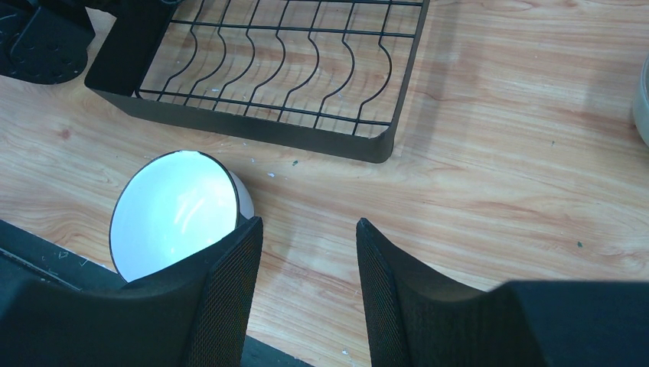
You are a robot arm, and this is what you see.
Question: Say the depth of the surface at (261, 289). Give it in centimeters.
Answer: Estimated at 28.3 cm.

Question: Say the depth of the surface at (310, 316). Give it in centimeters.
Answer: Estimated at 26.8 cm.

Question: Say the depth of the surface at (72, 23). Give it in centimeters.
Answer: Estimated at 23.7 cm.

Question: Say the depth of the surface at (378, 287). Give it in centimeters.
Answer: Estimated at 8.8 cm.

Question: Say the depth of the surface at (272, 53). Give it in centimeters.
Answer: Estimated at 34.7 cm.

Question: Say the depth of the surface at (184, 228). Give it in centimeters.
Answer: Estimated at 29.5 cm.

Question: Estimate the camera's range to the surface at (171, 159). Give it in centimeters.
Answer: Estimated at 27.2 cm.

